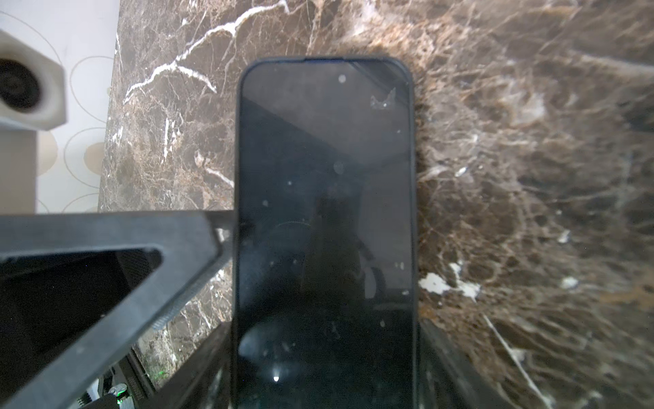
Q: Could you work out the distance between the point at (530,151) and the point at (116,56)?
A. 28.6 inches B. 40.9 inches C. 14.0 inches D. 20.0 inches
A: D
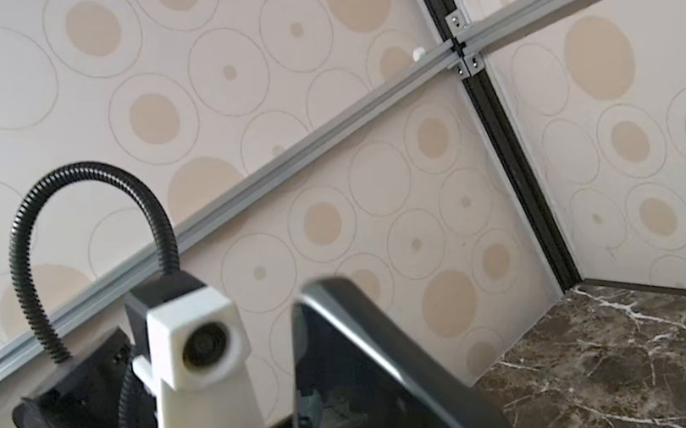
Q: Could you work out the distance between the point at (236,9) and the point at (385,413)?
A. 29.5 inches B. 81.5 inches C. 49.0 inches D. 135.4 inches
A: A
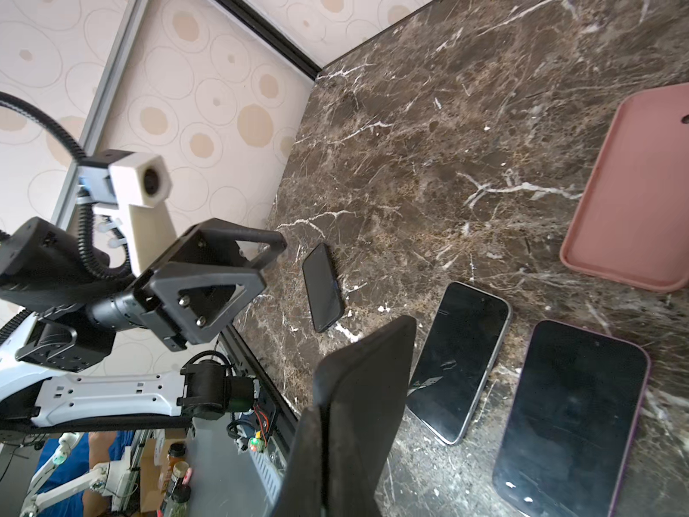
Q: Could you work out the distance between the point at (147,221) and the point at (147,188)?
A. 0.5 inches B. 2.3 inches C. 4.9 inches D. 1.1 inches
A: D
